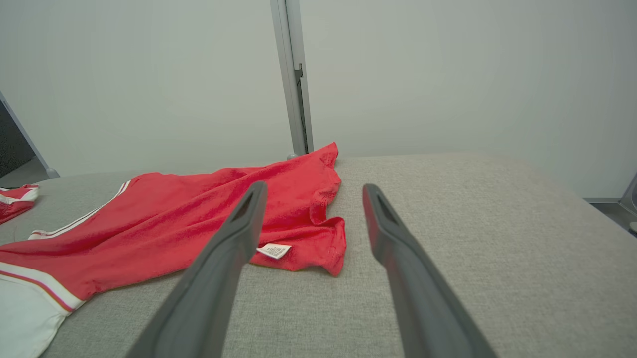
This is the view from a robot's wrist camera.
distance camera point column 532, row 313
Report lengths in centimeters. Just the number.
18.1
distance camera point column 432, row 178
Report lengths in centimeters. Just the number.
36.1
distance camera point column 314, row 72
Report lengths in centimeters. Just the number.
63.8
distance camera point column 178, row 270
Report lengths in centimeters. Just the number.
23.9
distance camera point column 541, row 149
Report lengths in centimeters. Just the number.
67.9
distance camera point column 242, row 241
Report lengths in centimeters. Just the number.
7.8
